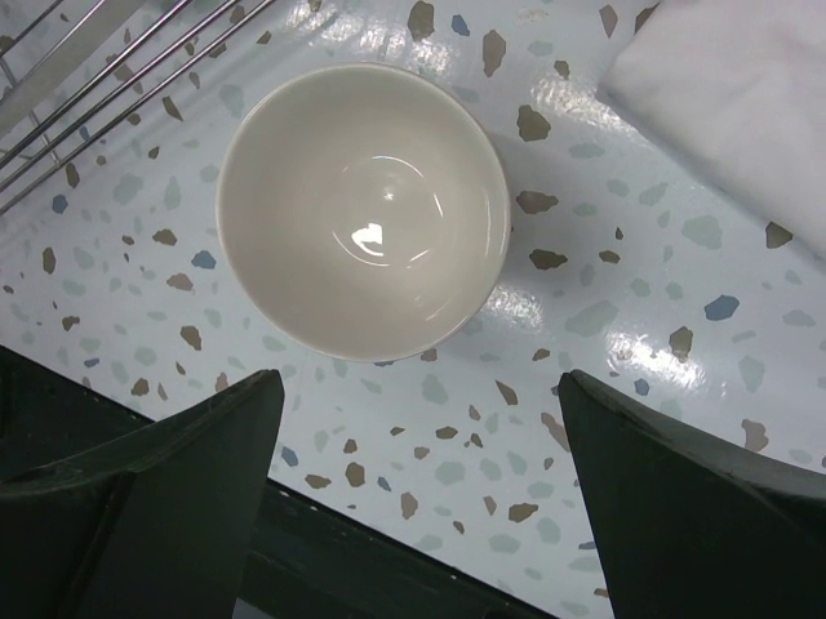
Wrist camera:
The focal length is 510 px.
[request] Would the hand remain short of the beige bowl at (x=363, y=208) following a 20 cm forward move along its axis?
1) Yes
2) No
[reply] 2)
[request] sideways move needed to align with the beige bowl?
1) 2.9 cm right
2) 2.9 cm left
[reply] 2)
